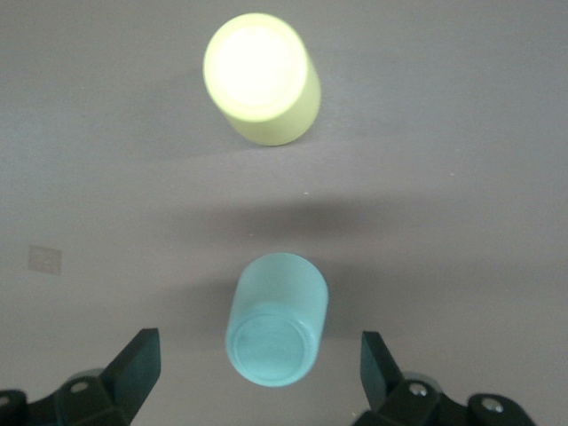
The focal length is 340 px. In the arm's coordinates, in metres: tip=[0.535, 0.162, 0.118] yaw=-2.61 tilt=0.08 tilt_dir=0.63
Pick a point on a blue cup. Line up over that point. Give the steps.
Blue cup: pixel (277, 319)
Spot straight below the gripper: (271, 309)
Gap right in the image ≈ 0.003 m
Gap up in the image ≈ -0.004 m
Image right, in the arm's axes = (cos(yaw), sin(yaw)) = (cos(-2.61), sin(-2.61)) = (-0.862, -0.507)
Image up, in the arm's axes = (-sin(yaw), cos(yaw)) = (0.507, -0.862)
Move = gap right × image right + gap up × image up = 0.003 × (-0.862, -0.507) + (-0.004) × (0.507, -0.862) = (-0.005, 0.002) m
New position = tip + move = (0.535, 0.162) + (-0.005, 0.002) = (0.530, 0.164) m
Length of the move = √((-0.005)² + 0.002²) = 0.005 m
Lined up already (within 0.02 m)? 0.005 < 0.02, so yes
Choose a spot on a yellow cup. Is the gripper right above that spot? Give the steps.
Yellow cup: pixel (259, 71)
Spot straight below the gripper: (271, 309)
Gap right in the image ≈ -0.004 m
Gap up in the image ≈ 0.132 m
Image right, in the arm's axes = (cos(yaw), sin(yaw)) = (cos(-2.61), sin(-2.61)) = (-0.862, -0.507)
Image up, in the arm's axes = (-sin(yaw), cos(yaw)) = (0.507, -0.862)
Move = gap right × image right + gap up × image up = -0.004 × (-0.862, -0.507) + 0.132 × (0.507, -0.862) = (0.070, -0.112) m
New position = tip + move = (0.535, 0.162) + (0.070, -0.112) = (0.605, 0.050) m
Length of the move = √(0.070² + (-0.112)²) = 0.132 m
Lined up (within 0.02 m)? 0.132 ≥ 0.02, so no
